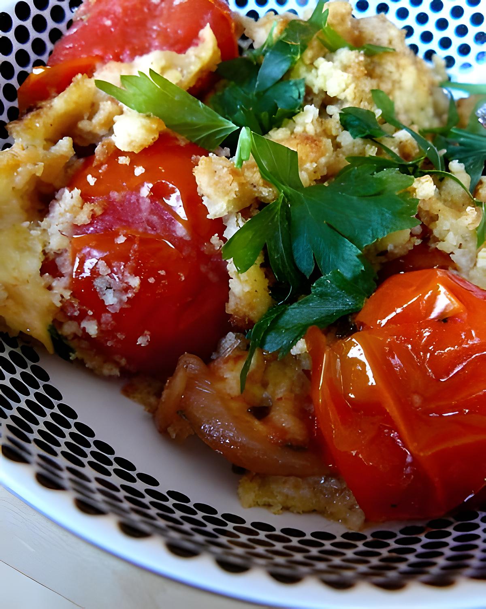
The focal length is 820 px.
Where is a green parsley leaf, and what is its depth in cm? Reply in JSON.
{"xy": [323, 214], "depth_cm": 11.3}
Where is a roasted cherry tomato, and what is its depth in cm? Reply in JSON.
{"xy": [147, 260], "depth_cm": 11.5}
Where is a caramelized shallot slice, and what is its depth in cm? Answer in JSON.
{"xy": [229, 424], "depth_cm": 11.3}
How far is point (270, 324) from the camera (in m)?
0.114
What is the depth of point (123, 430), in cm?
11.6
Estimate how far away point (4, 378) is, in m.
0.107
